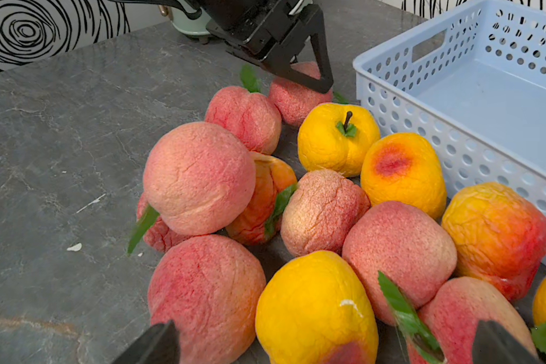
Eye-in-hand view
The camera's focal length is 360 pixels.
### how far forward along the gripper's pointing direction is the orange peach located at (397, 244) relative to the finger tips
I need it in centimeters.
9.7 centimeters

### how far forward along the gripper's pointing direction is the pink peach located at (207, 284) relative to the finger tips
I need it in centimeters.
7.4 centimeters

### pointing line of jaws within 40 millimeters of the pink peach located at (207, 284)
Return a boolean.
false

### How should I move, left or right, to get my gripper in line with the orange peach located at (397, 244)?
right

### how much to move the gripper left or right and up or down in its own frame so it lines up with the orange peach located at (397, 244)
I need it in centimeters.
right by 4.1 centimeters and down by 5.8 centimeters

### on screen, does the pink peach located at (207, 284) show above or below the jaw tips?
above

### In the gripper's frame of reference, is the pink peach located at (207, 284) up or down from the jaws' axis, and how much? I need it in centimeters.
down by 6.3 centimeters

